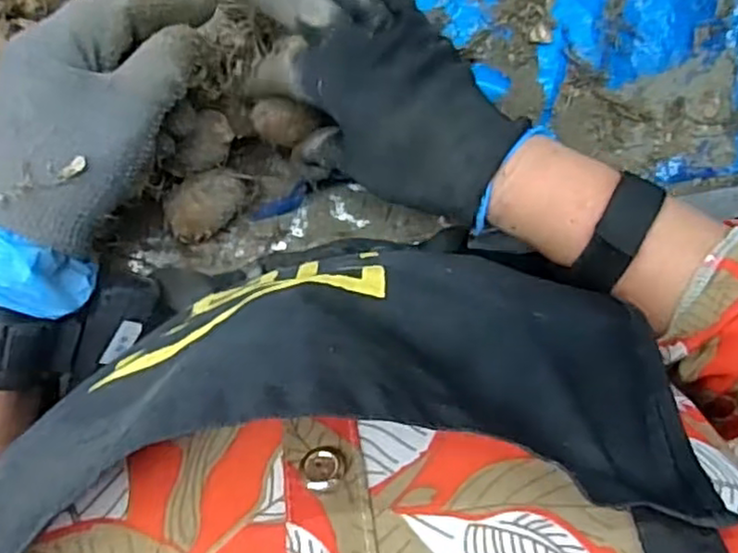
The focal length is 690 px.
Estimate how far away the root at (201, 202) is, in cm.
41.8
